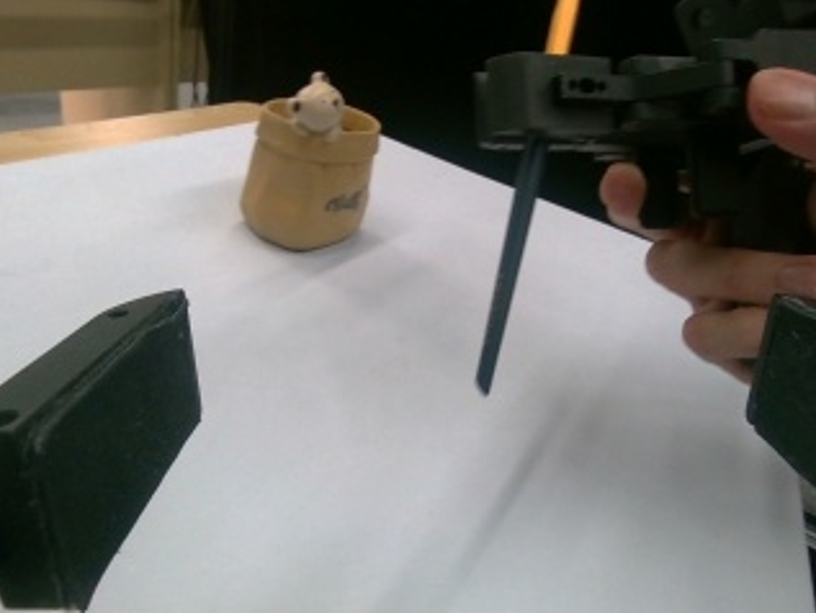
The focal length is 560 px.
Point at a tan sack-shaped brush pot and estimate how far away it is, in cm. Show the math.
Position in the image: (307, 186)
Opposite edges: (251, 164), (367, 186)
Apparent size = √((367 − 251)² + (186 − 164)²) = 118 px
True size ≈ 7.3 cm
Depth = focal length × true size ÷ apparent size = 560 × 7.3 ÷ 118 = 34.6 cm
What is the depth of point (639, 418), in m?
0.29
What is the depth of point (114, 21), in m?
1.55
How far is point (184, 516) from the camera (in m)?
0.19
